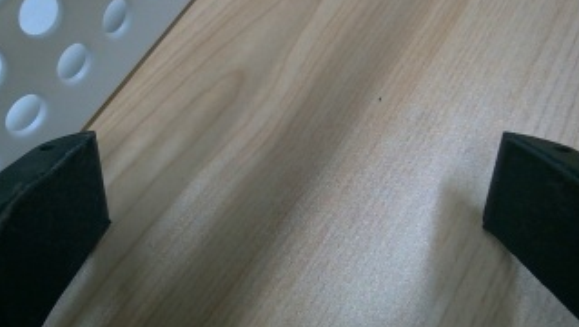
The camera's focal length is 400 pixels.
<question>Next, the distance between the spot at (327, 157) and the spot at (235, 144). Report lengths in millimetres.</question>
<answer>25</answer>
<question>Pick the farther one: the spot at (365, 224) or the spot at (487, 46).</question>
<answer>spot at (487, 46)</answer>
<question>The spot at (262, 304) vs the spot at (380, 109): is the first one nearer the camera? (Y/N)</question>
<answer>Y.</answer>
